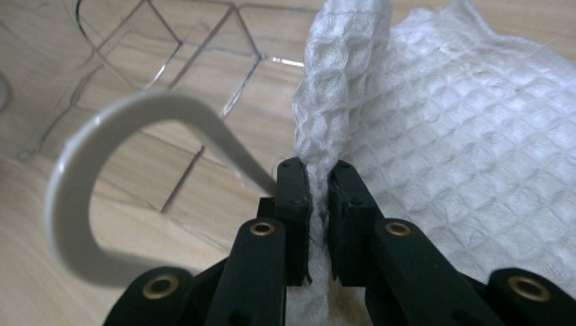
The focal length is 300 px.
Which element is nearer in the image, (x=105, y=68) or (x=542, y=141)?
(x=542, y=141)

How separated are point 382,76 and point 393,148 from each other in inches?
1.75

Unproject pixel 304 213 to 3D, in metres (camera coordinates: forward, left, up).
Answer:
(0.075, -0.004, -0.013)

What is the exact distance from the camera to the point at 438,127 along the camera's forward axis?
0.133m

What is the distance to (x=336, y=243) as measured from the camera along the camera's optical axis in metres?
0.080

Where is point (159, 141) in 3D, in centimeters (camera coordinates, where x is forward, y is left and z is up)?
(20.1, 8.7, 1.4)

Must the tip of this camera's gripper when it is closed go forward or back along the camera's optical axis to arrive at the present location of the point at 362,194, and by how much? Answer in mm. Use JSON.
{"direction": "back", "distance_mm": 34}

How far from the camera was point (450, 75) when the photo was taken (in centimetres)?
14.3

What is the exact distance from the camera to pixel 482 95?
0.425 ft

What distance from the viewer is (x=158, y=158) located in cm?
19.6

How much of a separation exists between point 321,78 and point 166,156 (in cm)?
13.4

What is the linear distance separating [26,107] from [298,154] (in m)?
0.301

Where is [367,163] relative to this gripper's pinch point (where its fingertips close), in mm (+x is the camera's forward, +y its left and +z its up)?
(26, -29, 6)

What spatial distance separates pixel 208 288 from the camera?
0.062m

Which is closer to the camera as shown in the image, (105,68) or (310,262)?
(310,262)

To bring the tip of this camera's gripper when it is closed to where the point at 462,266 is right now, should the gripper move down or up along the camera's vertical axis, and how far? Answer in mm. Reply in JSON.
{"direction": "down", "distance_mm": 28}

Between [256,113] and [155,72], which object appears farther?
[155,72]

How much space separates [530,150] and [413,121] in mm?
47

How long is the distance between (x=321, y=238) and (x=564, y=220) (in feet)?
0.331

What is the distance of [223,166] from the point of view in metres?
0.176

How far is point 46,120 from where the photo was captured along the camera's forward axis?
25.3 centimetres

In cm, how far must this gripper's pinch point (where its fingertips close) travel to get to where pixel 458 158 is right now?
6.1

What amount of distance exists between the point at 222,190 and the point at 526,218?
0.453ft

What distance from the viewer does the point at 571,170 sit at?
98 millimetres

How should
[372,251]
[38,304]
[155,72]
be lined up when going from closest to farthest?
[372,251] < [38,304] < [155,72]

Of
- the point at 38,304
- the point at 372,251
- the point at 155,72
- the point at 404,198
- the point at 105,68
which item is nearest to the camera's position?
the point at 372,251

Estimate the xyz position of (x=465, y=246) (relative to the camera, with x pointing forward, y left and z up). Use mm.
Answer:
(98, -59, -28)
